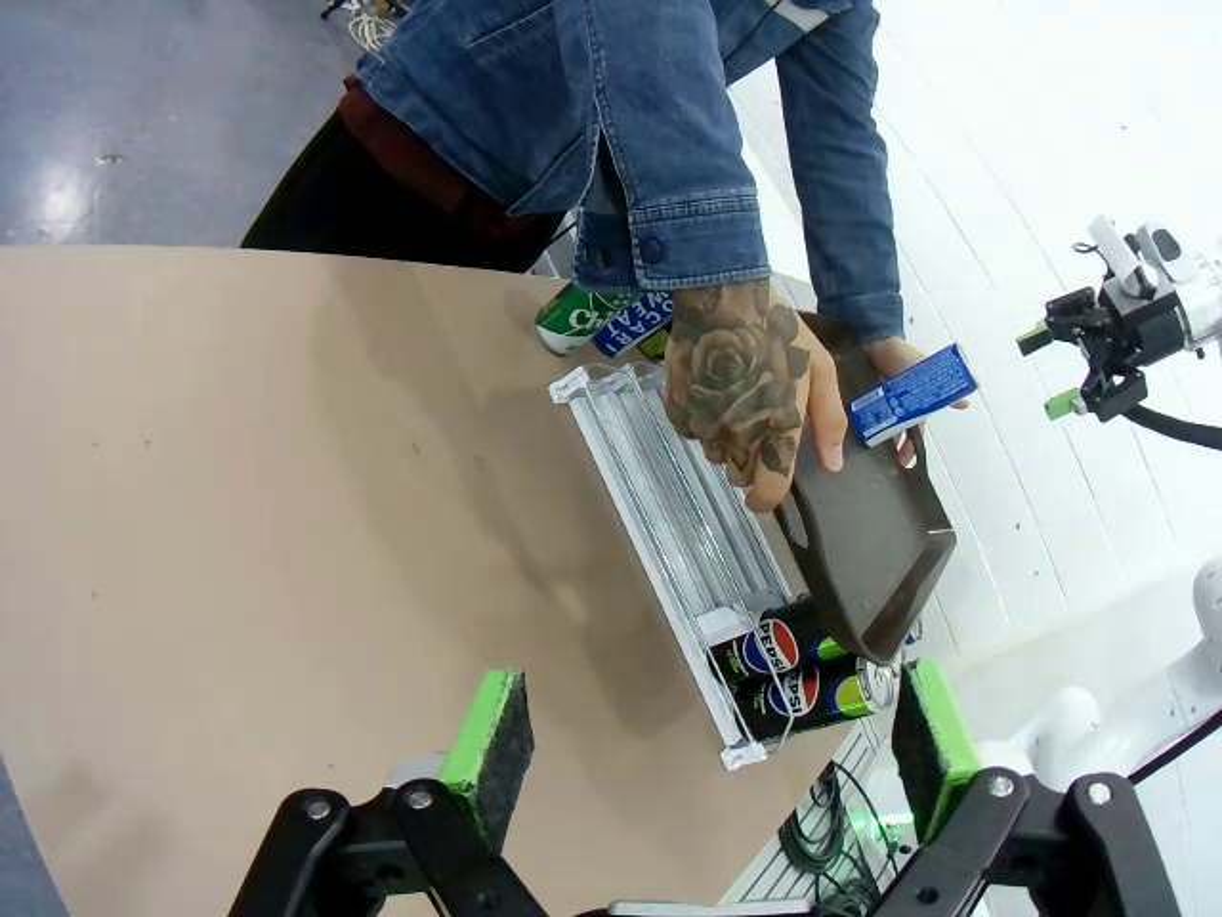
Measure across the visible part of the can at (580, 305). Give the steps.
Real span: about 5.0 cm
Edge pixels: (564, 286), (600, 329)
Span in the image = sqrt((600 - 564)^2 + (329 - 286)^2) = 56 px
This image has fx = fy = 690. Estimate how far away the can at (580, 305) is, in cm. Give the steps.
Depth = focal length * real span / span in the image = 690 * 5.0 / 56 = 61.6 cm
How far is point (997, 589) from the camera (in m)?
1.81
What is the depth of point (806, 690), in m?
0.54
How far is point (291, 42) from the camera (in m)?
1.92
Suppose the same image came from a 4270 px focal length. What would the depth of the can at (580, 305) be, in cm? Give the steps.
Depth = focal length * real span / span in the image = 4270 * 5.0 / 56 = 381.2 cm
